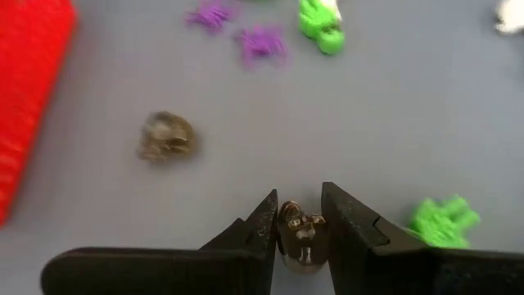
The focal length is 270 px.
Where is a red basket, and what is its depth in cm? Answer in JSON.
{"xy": [37, 20], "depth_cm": 12.7}
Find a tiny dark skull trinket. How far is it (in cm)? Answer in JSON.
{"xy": [303, 228], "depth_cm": 9.4}
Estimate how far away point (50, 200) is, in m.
0.116
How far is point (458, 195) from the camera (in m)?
0.113
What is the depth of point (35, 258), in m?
0.107
